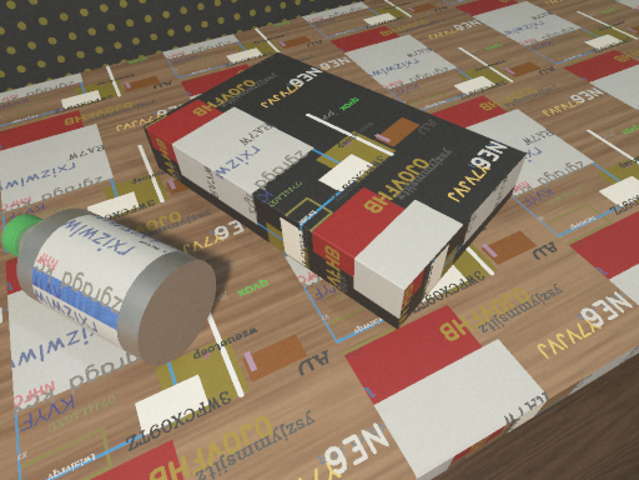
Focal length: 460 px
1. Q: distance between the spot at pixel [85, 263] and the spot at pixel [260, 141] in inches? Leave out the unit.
6.3
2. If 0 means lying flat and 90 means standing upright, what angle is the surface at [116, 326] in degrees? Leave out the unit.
62
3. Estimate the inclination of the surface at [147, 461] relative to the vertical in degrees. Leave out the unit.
90
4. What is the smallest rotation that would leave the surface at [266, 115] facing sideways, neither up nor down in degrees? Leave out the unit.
90
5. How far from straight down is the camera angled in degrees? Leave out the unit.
42
